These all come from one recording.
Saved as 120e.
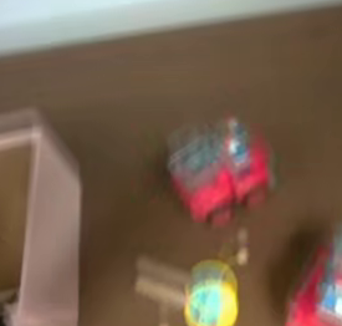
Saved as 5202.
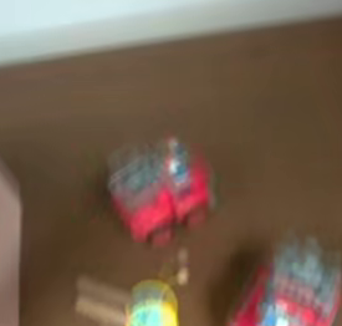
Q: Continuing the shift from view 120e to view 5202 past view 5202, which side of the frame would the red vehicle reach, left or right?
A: Left
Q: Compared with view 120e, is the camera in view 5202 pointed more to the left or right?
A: Right
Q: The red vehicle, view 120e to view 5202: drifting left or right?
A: Left
